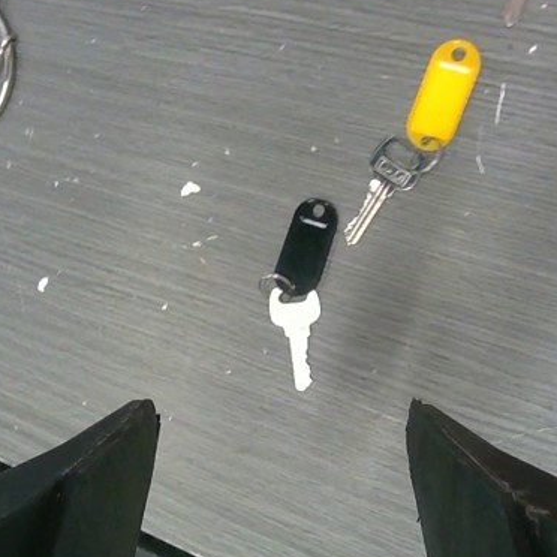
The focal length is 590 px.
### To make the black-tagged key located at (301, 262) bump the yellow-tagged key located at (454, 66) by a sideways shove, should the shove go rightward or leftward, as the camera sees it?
rightward

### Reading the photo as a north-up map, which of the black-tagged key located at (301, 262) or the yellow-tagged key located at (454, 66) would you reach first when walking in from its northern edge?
the yellow-tagged key

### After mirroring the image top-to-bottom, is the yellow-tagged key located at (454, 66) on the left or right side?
right

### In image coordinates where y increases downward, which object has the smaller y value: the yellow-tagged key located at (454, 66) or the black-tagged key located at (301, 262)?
the yellow-tagged key

